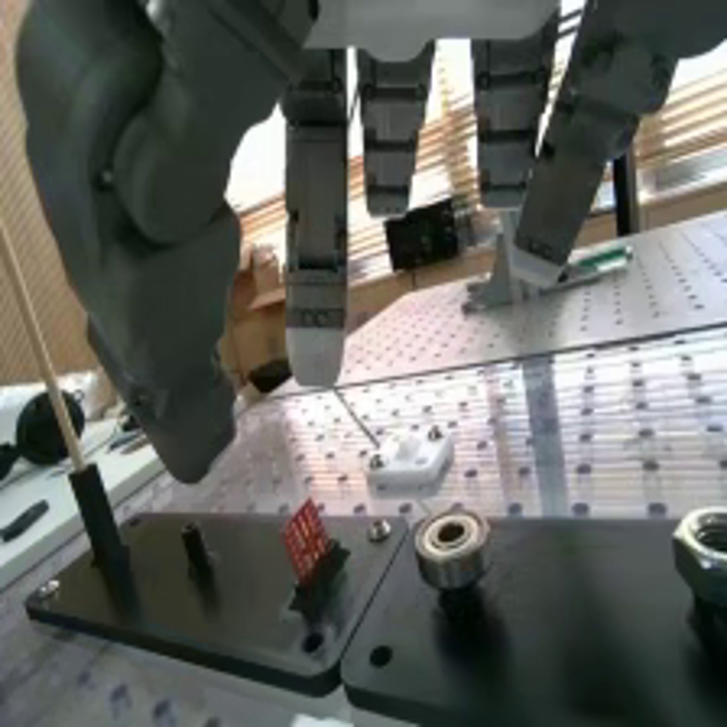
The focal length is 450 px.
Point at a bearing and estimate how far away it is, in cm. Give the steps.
Pixel: (452, 550)
Edge pixels: (417, 550), (481, 550)
Size in pixels = 481 - 417 = 64 px
Actual size ≈ 2.0 cm
Distance from the camera = focal length × actual size / size in pixels = 450 × 2.0 / 64 = 14.1 cm
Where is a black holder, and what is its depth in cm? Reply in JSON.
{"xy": [322, 582], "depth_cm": 16.7}
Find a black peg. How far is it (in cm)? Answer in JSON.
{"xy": [196, 546], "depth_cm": 20.4}
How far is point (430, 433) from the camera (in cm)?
25.2
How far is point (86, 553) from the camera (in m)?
0.259
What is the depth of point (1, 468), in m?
0.781
